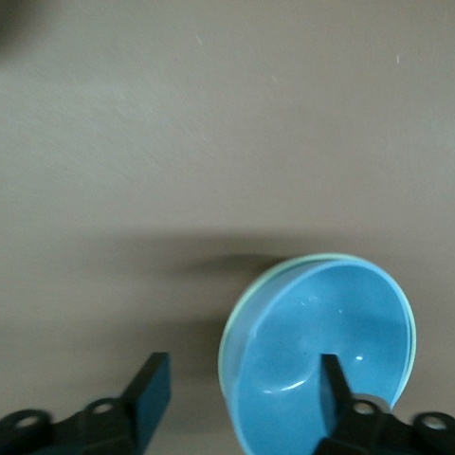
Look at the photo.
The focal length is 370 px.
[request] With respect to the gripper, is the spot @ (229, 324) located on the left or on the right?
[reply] left
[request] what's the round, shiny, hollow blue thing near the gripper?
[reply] it's a blue bowl.
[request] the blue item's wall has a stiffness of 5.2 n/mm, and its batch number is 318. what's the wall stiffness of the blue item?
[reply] its wall stiffness is 5.2 n/mm.
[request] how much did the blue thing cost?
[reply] i can't tell its price from a photo.
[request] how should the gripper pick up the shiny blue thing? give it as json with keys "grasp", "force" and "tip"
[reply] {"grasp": "pinch the rim with one finger inside and one outside", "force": "gentle", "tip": "lift slowly, in case anything stacked with it comes along"}
